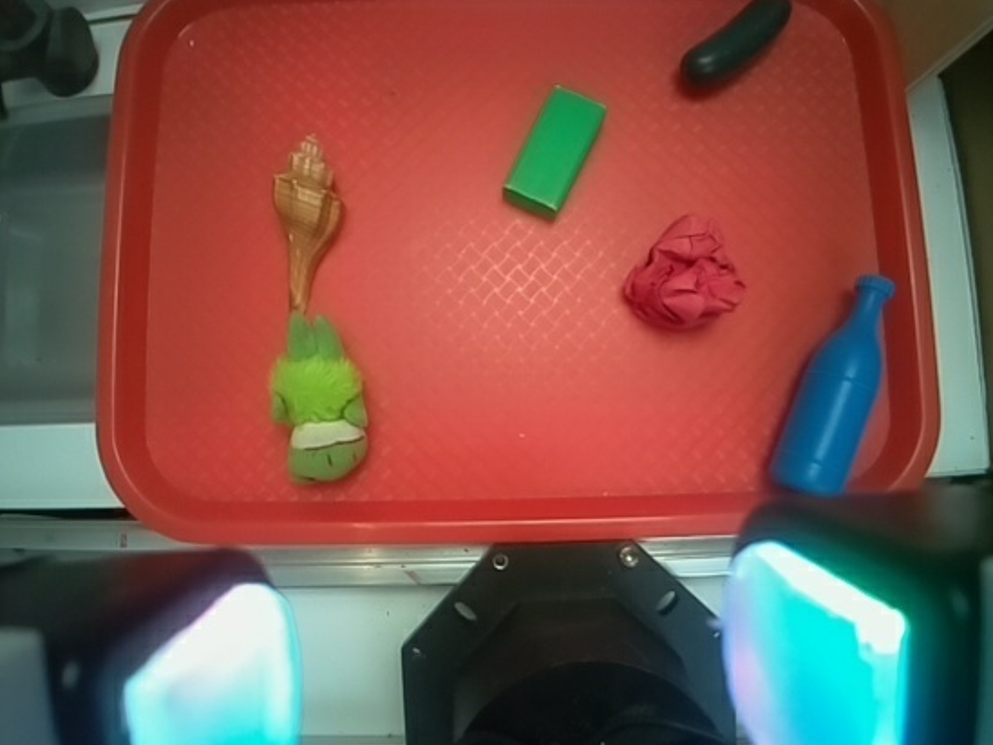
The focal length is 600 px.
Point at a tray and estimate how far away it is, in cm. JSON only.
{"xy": [151, 261], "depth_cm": 30.1}
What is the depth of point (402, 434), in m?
0.297
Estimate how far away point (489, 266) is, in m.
0.305
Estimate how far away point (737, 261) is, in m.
0.308
